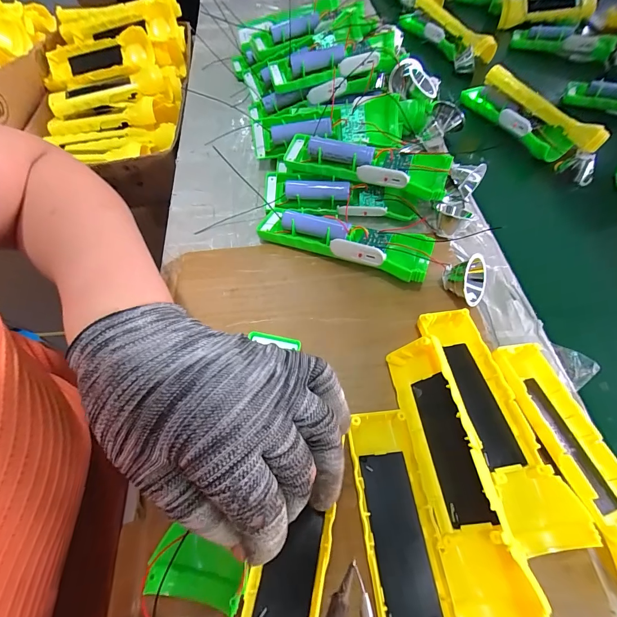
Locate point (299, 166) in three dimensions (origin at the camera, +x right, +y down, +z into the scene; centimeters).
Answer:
(-0.9, -14.4, 33.9)

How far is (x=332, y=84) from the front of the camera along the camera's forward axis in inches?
15.45

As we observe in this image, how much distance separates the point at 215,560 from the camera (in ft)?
0.645

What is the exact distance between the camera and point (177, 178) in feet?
1.281

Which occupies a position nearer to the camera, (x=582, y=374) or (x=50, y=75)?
(x=582, y=374)

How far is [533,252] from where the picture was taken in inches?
27.25

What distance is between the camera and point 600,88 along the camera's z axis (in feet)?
1.516

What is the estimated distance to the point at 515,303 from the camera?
30.3 centimetres

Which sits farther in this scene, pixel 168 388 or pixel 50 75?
pixel 50 75

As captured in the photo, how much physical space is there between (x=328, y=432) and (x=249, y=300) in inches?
6.09

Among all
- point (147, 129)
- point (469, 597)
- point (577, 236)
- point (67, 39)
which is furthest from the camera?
point (577, 236)

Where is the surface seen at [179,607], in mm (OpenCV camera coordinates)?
(-73, 168, 188)

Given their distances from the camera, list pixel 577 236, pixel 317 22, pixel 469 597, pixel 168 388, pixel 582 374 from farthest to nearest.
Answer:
pixel 577 236, pixel 317 22, pixel 582 374, pixel 469 597, pixel 168 388

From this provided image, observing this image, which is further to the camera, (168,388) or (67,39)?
(67,39)

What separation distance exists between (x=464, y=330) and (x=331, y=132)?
0.248m

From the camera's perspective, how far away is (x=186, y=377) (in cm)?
14.5

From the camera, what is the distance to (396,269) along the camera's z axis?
0.940 feet

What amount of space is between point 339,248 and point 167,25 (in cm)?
53.8

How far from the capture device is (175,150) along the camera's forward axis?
41.9cm

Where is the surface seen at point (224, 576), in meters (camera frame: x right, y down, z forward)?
(-0.048, 0.155, 0.194)

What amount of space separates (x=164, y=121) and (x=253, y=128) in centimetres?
20.0

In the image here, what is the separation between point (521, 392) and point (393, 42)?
42.6 centimetres

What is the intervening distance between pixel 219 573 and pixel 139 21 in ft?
2.357
